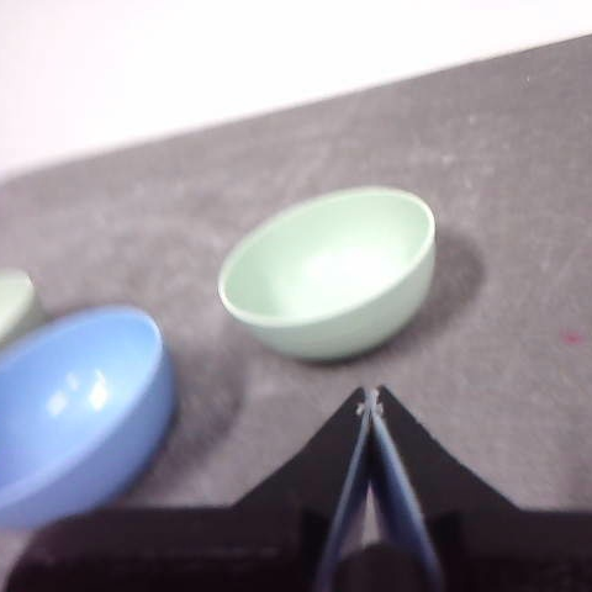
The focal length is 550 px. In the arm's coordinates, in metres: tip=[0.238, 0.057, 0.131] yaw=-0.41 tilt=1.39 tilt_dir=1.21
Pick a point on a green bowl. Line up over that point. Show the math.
Green bowl: at (0, 301)
Spot straight below the gripper: below the image
Offset right in the image ≈ -0.326 m
Offset up in the image ≈ 0.277 m
Image right, in the arm's axes = (cos(yaw), sin(yaw)) = (cos(-0.41), sin(-0.41)) = (0.917, -0.399)
Image up, in the arm's axes = (-sin(yaw), cos(yaw)) = (0.399, 0.917)
Move = offset right * image right + offset up * image up = -0.326 * (0.917, -0.399) + 0.277 * (0.399, 0.917) = (-0.188, 0.384) m
Target = tip + move = (0.238, 0.057) + (-0.188, 0.384) = (0.050, 0.441) m
Distance to move = sqrt((-0.188)^2 + 0.384^2) = 0.428 m
Lined up to begin with (within 0.02 m)? 0.428 >= 0.02, so no
